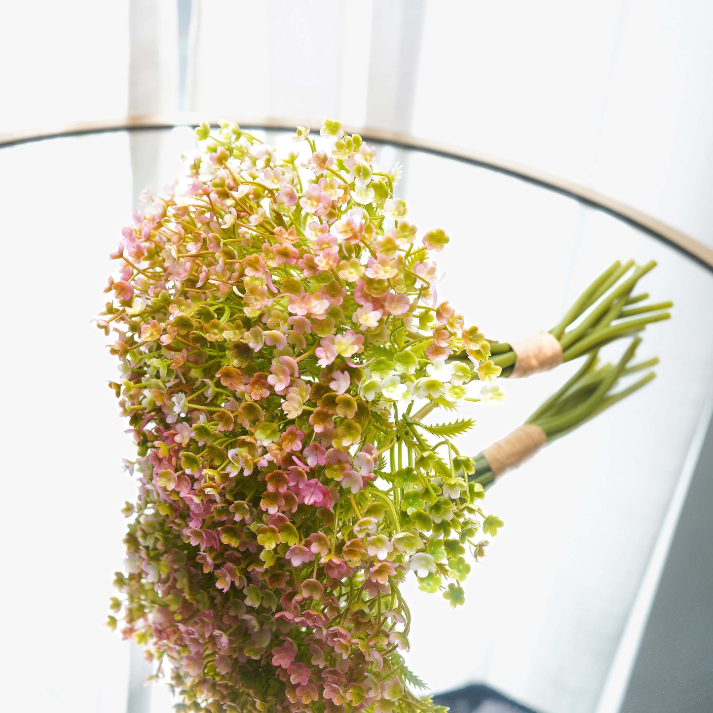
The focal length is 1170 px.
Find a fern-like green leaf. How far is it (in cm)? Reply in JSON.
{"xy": [449, 428], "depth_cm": 46.3}
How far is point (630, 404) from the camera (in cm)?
65.9
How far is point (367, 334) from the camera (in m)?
0.451
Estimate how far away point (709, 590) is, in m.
0.534
